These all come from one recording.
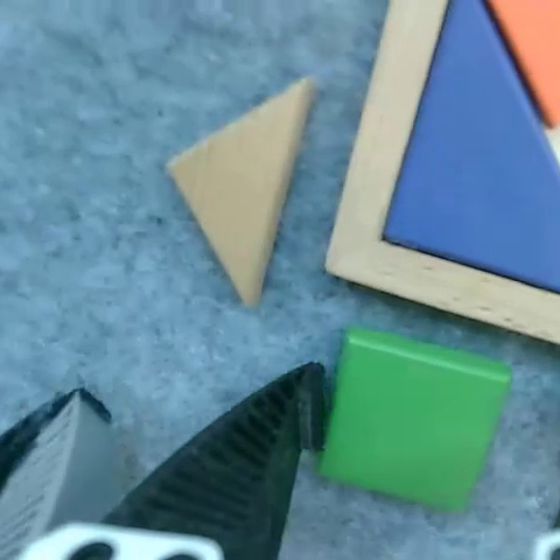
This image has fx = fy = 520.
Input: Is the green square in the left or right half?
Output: Right
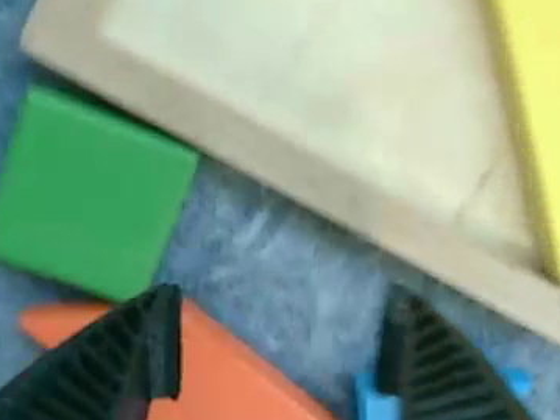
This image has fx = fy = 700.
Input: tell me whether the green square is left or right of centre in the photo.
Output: Left
